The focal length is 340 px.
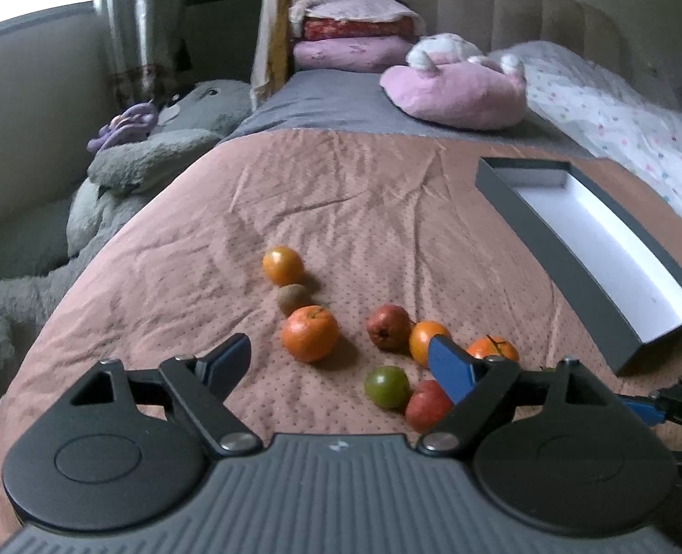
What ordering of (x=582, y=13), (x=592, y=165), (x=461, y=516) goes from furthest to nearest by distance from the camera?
(x=582, y=13)
(x=592, y=165)
(x=461, y=516)

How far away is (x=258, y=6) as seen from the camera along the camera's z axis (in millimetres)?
1265

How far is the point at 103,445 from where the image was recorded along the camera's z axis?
0.171 ft

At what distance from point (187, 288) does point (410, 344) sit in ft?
0.619

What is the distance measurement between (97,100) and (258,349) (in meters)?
1.414

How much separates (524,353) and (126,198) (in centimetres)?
84.4

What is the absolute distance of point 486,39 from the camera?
4.720ft

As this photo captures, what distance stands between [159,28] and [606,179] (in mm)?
1582

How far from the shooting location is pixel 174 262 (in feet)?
0.974

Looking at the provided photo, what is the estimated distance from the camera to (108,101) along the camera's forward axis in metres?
1.062

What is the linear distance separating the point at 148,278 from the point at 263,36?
1.306 meters

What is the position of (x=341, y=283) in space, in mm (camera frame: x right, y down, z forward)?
(0, 6, 300)

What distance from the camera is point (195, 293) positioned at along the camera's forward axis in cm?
27.3

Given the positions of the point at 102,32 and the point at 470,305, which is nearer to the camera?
the point at 470,305

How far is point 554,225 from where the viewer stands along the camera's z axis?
36.9 centimetres

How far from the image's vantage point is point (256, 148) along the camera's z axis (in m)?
0.483

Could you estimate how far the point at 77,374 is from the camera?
0.195 metres

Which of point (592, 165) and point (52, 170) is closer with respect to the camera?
point (592, 165)

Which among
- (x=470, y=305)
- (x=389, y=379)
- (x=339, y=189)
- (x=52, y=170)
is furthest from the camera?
(x=52, y=170)

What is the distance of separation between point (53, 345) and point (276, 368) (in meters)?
0.197

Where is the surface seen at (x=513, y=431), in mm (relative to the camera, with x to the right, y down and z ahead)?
(36, 33, 60)

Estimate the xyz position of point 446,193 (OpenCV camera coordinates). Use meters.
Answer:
(0.134, -0.106, 0.414)

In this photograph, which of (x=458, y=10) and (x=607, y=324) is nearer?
(x=607, y=324)
